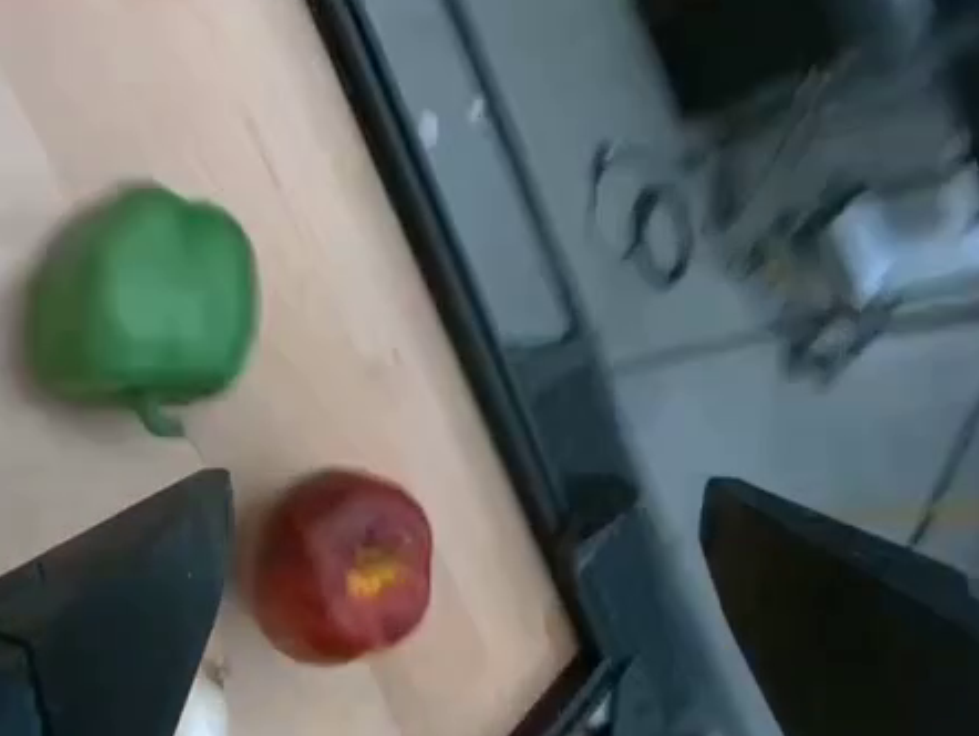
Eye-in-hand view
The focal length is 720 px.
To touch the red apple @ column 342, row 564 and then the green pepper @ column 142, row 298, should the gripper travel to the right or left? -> left
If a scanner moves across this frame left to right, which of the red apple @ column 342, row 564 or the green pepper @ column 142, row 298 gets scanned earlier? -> the green pepper
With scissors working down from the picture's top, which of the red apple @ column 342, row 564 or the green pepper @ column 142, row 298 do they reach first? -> the green pepper
